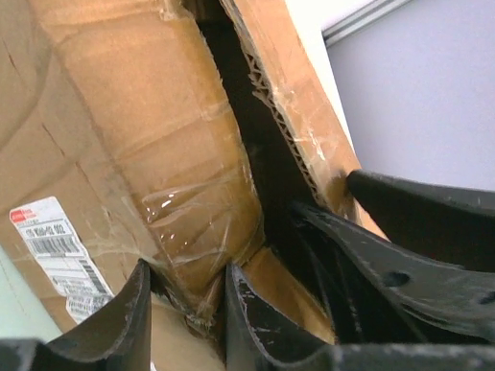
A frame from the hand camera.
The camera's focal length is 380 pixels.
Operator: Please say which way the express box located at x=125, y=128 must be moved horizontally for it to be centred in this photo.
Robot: Right
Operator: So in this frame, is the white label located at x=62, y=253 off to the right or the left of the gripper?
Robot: Left
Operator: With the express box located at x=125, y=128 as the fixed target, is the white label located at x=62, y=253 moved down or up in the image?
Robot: Up
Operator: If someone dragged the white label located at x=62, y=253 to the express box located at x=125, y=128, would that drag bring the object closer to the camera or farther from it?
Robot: Closer
